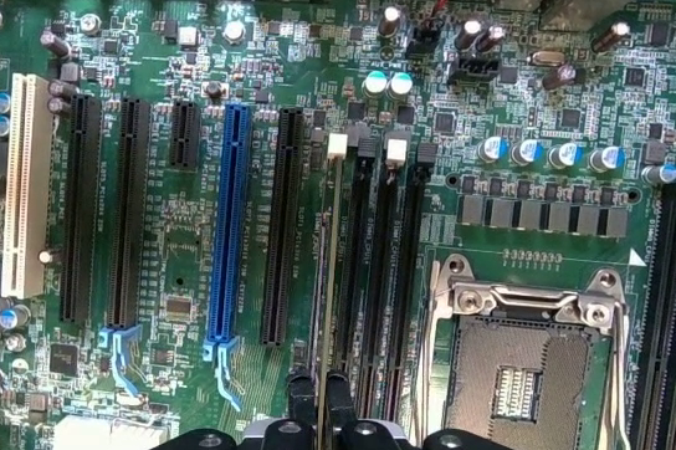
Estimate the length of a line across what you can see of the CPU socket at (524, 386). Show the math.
Actual size ≈ 4.9 cm
Edges: (452, 371), (580, 399)
Size in pixels = √((580 − 452)² + (399 − 371)²) = 131 px
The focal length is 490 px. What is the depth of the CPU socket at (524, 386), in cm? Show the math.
Depth = focal length × actual size ÷ size in pixels = 490 × 4.9 ÷ 131 = 18.3 cm
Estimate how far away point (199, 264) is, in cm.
19.7
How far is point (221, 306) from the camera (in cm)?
19.0
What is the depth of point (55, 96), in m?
0.190
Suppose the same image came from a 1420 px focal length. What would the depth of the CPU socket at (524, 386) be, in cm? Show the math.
Depth = focal length × actual size ÷ size in pixels = 1420 × 4.9 ÷ 131 = 53.1 cm
